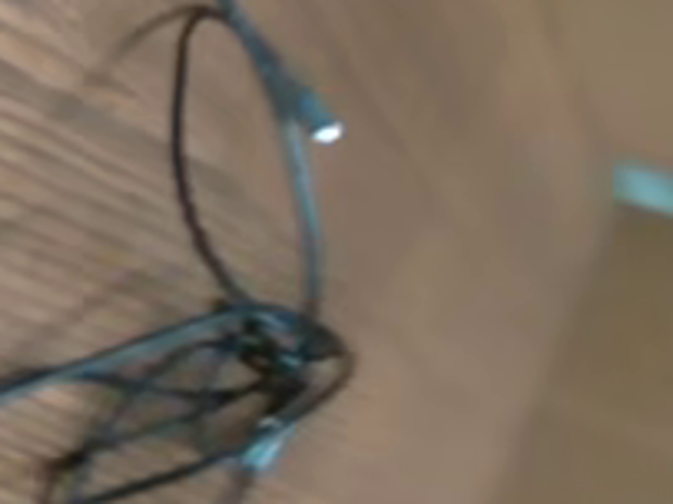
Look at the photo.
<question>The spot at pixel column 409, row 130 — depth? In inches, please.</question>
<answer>25.1 in</answer>
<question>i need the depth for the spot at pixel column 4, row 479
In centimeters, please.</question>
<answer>43.3 cm</answer>
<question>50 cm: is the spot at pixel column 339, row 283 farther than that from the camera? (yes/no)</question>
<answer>yes</answer>
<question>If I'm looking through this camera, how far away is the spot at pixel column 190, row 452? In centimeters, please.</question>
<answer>54.7 cm</answer>
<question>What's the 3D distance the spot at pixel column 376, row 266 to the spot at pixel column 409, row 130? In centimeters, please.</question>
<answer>8.5 cm</answer>
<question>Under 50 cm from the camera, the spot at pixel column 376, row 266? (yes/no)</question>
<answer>no</answer>
